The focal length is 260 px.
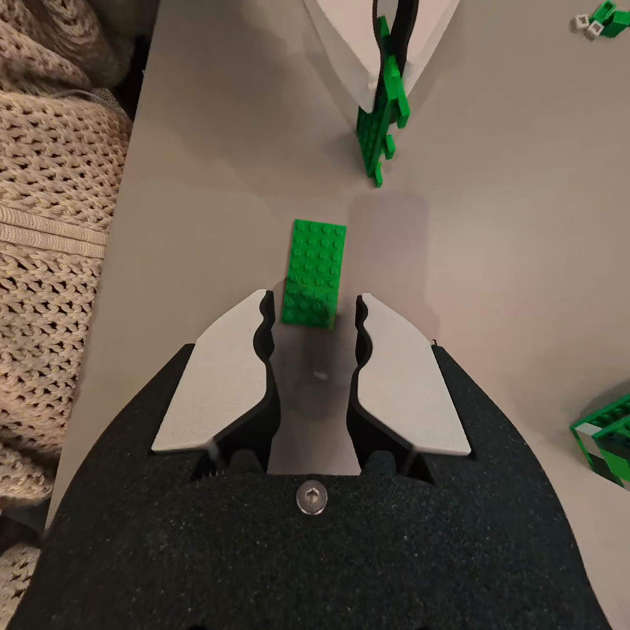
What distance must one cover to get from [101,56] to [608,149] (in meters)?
0.353

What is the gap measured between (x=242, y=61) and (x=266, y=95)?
0.027 m

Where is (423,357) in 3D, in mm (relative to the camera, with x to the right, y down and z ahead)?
(36, 14, 87)

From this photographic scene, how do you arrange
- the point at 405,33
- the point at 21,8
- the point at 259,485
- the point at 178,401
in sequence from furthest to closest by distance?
the point at 21,8
the point at 405,33
the point at 178,401
the point at 259,485

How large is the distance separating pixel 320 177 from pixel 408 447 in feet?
0.524

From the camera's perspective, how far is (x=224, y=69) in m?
0.169

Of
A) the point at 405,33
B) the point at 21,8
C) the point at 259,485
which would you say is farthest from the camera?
the point at 21,8

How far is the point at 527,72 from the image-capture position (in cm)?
17.1

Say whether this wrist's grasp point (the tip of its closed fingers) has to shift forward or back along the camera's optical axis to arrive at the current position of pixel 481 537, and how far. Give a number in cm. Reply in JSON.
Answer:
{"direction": "back", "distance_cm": 9.8}

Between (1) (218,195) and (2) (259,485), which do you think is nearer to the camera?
(2) (259,485)

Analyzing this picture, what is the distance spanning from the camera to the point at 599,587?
16.0 cm

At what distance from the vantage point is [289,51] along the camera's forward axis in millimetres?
170

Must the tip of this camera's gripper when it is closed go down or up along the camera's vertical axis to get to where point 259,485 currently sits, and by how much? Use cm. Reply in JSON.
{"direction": "down", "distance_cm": 4.3}

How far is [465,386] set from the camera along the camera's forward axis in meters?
0.077

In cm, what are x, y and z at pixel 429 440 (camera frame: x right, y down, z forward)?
(2.7, 3.0, 6.3)

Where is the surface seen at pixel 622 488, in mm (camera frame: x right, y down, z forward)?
(189, 106, 162)

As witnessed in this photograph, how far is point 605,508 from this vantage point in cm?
16.2

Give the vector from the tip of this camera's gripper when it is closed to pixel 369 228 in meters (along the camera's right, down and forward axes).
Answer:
(0.035, -0.045, 0.024)

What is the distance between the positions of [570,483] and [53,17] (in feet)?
1.409

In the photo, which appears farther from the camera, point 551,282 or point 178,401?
point 551,282

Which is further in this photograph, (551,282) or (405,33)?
(551,282)

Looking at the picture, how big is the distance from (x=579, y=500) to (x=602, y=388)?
70mm

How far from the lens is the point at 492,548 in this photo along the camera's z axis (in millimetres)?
43

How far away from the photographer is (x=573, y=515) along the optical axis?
0.530 feet

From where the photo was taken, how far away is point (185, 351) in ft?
0.289

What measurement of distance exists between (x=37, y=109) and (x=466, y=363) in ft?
0.904

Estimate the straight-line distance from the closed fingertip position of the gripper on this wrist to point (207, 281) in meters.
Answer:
0.071
